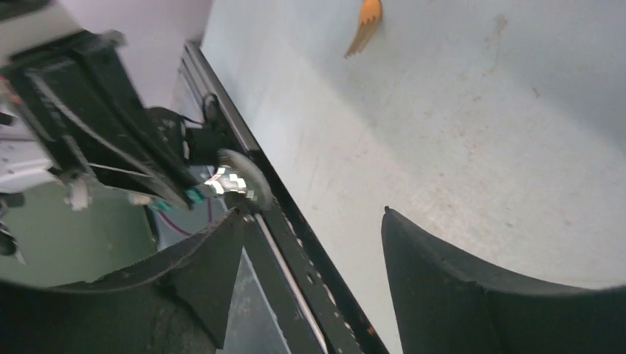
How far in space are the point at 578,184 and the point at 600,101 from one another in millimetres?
49

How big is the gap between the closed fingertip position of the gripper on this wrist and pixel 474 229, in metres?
0.15

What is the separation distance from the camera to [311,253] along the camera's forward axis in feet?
1.26

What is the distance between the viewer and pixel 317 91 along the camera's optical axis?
369 millimetres

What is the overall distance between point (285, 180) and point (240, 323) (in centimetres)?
26.6

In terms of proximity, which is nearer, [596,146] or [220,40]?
[596,146]

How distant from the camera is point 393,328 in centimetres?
29.3

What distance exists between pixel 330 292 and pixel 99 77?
29.4 centimetres

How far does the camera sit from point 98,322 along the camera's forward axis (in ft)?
0.17

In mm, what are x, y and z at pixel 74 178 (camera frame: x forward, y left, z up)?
(237, 181, -1)

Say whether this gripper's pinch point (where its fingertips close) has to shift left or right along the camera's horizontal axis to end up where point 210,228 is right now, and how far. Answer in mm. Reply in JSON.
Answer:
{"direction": "left", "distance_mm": 36}

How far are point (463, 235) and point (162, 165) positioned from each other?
9.10 inches

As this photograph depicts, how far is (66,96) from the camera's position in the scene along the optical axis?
190mm

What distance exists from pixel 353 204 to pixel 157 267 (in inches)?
10.33

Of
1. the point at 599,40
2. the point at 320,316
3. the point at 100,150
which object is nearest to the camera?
the point at 599,40

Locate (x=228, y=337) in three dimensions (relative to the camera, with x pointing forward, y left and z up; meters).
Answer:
(0.553, 0.152, -0.280)

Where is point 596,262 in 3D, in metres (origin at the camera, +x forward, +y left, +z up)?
(0.184, -0.165, -0.050)

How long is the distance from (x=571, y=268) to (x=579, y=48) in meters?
0.13

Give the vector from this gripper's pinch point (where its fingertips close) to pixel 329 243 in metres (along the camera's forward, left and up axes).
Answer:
(0.208, -0.017, -0.058)

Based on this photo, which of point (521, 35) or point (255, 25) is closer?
point (521, 35)

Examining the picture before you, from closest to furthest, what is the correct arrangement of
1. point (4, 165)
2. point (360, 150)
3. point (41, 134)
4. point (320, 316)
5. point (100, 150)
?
point (41, 134)
point (100, 150)
point (360, 150)
point (320, 316)
point (4, 165)

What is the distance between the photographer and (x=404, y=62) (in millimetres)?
280

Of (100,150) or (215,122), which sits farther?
(215,122)

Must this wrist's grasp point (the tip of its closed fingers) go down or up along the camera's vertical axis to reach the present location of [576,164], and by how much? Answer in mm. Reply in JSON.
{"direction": "up", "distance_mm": 24}

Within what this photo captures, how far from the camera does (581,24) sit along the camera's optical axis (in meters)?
0.19

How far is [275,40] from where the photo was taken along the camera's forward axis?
43.2 cm

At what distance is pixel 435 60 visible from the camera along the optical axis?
0.26m
